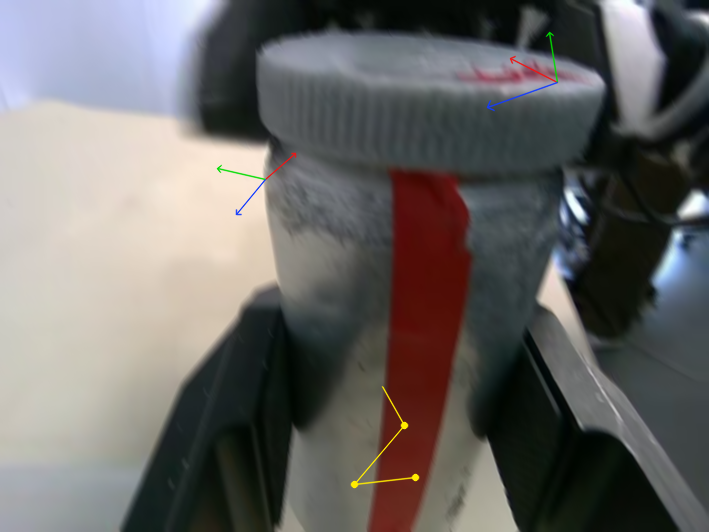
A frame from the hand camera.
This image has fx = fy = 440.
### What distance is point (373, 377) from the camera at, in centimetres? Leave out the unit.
6.5

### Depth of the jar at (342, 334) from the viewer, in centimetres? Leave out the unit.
6.3

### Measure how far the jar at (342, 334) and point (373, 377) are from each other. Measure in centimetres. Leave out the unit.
0.8

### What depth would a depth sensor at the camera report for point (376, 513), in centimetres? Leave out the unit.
8.2

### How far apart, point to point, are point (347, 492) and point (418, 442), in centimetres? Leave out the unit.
2.0

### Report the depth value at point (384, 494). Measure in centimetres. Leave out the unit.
7.9

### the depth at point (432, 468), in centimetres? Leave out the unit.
7.6

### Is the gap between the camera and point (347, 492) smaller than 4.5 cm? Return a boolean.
false

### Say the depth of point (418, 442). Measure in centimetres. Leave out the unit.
7.1

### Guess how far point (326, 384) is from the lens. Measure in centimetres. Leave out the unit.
7.0

